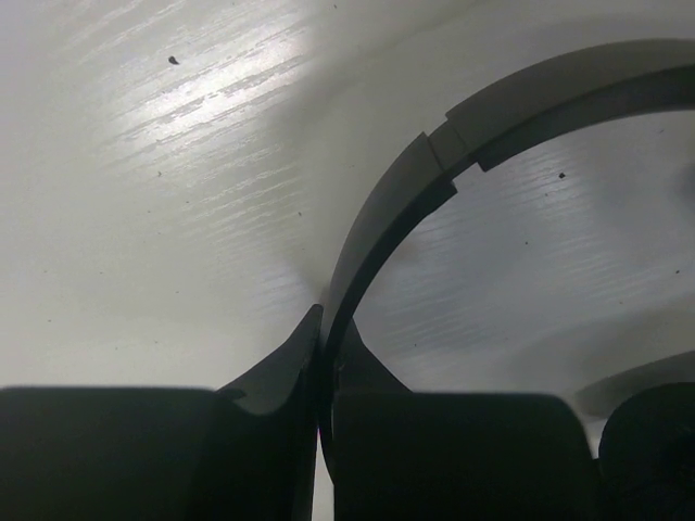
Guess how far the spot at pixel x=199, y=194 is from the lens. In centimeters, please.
13.0 centimeters.
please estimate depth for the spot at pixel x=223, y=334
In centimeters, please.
Around 16.0 centimeters.
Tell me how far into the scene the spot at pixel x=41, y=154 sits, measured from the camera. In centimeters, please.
Somewhere near 12.4 centimeters.
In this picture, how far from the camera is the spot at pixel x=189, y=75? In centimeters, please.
It's roughly 11.2 centimeters from the lens.
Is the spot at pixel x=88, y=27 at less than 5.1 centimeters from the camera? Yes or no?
No
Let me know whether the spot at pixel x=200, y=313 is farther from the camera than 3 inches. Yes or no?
Yes
